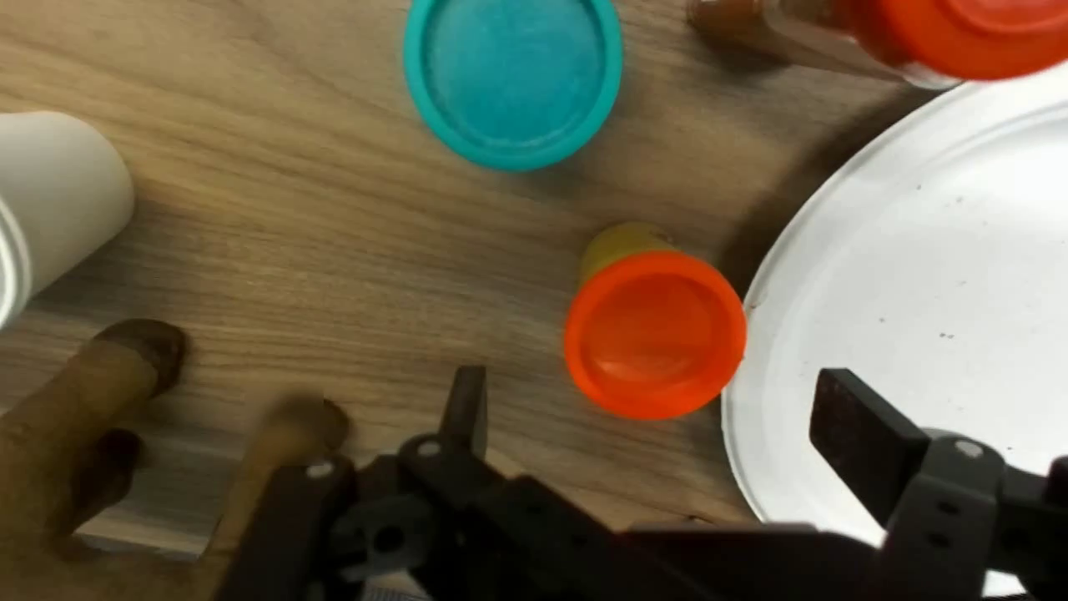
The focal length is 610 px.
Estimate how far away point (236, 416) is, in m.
0.250
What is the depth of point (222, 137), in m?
0.202
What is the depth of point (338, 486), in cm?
10.3
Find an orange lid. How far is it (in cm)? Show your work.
Position in the image: (655, 333)
Edge pixels: (599, 405), (695, 257)
Size in the image = √((695 - 599)² + (405 - 257)²) = 176 px
Actual size ≈ 4.8 cm
Depth = focal length × actual size / size in the image = 610 × 4.8 / 176 = 16.6 cm
